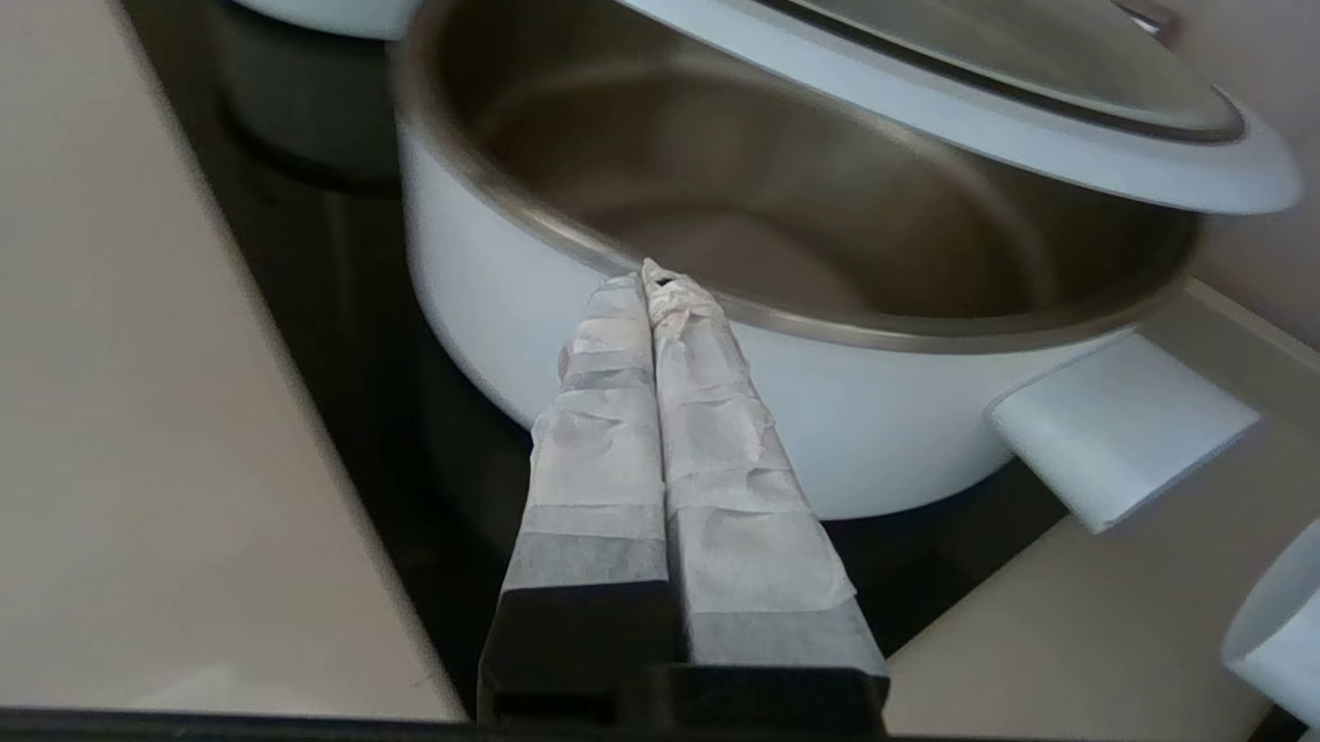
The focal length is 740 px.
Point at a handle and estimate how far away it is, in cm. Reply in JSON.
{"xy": [1122, 419], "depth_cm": 21.4}
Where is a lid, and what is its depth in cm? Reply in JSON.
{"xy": [924, 21], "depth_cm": 40.2}
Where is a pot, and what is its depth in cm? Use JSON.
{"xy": [924, 273], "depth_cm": 37.6}
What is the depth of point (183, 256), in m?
0.350
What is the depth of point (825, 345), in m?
0.208
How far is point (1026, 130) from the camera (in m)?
0.189
